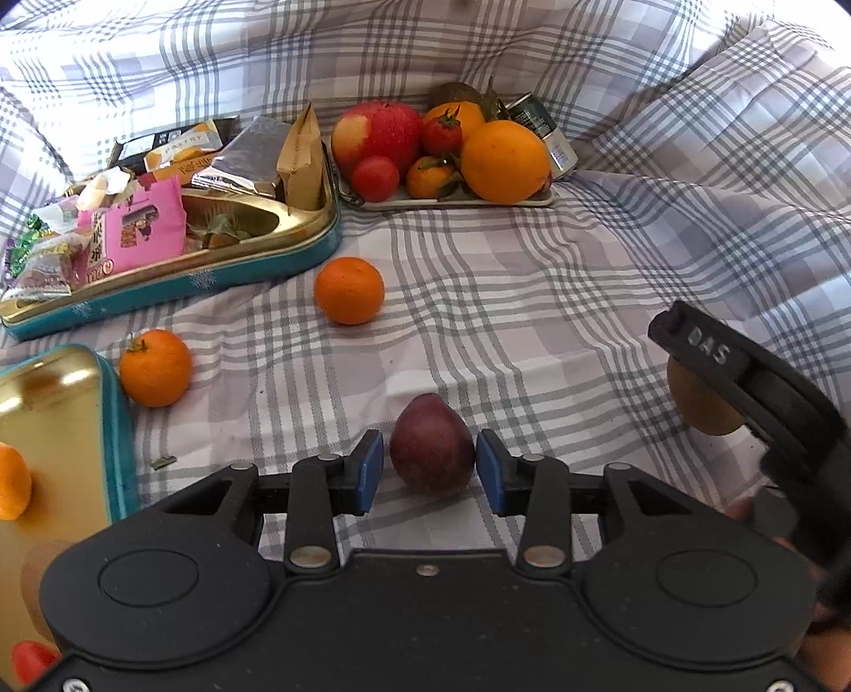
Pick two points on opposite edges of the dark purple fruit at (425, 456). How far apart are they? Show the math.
Actual size ≈ 3.1 cm
Endpoints: (403, 479), (462, 420)
Size in the image = sqrt((462 - 403)^2 + (479 - 420)^2) = 83 px
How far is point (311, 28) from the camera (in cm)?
25.3
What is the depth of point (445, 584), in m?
0.054
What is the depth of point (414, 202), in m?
0.288
